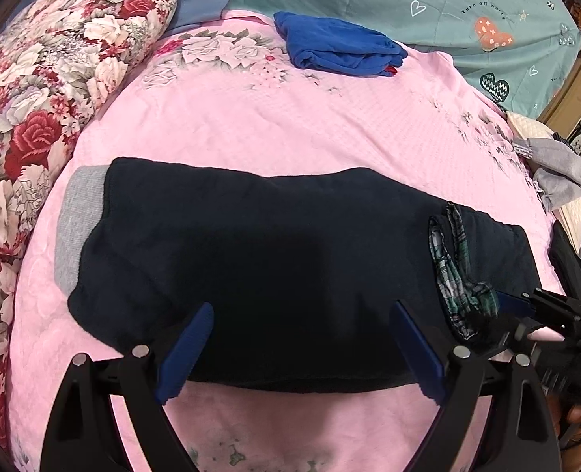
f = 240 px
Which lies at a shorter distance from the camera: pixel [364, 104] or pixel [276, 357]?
Pixel [276, 357]
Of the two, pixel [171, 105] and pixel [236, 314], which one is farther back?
Pixel [171, 105]
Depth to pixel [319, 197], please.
Approximately 17.8 centimeters
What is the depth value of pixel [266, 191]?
Approximately 17.1 centimeters
